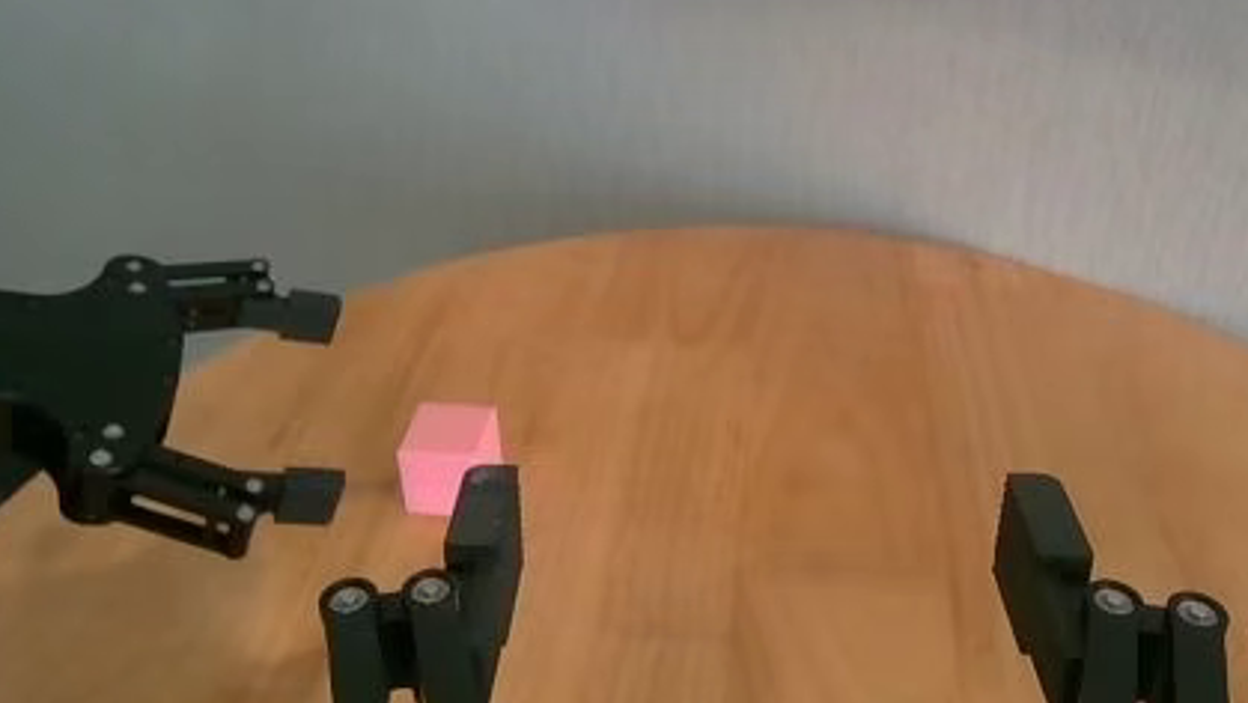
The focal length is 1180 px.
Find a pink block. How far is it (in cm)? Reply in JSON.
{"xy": [451, 436], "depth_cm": 43.9}
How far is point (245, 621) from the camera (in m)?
0.401
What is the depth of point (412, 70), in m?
0.824
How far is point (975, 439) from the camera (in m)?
0.483
